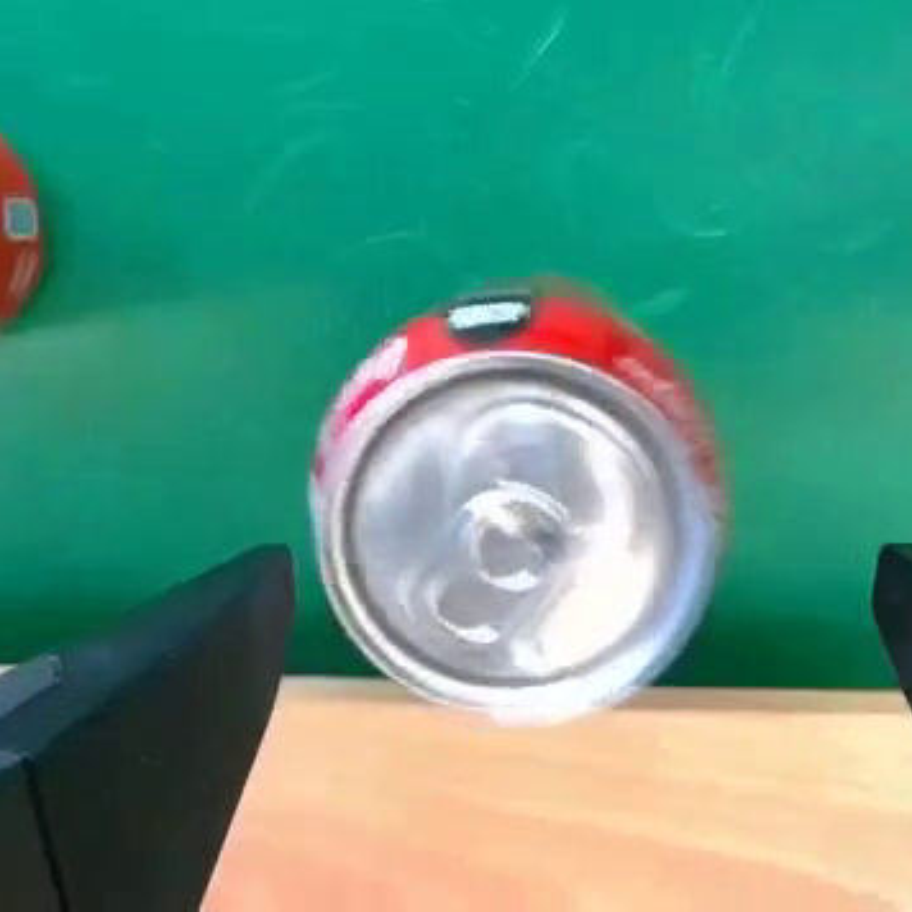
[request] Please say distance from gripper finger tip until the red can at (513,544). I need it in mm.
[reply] 17 millimeters
